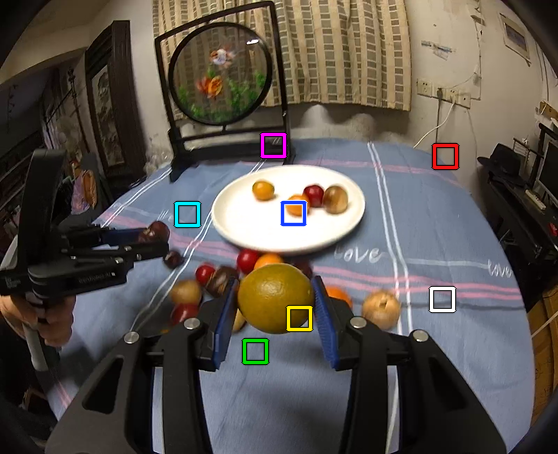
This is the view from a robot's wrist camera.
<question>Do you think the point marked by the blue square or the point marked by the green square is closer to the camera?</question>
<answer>point marked by the green square</answer>
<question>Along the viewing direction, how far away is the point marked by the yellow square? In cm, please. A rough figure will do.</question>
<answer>9</answer>
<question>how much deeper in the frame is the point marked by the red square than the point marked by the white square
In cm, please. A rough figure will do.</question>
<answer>67</answer>
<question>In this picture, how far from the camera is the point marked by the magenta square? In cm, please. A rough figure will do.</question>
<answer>52</answer>
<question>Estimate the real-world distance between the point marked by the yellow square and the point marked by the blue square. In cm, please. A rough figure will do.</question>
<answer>26</answer>
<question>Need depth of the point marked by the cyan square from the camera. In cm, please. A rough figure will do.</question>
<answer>41</answer>
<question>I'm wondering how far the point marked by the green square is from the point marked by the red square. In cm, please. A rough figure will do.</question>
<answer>126</answer>
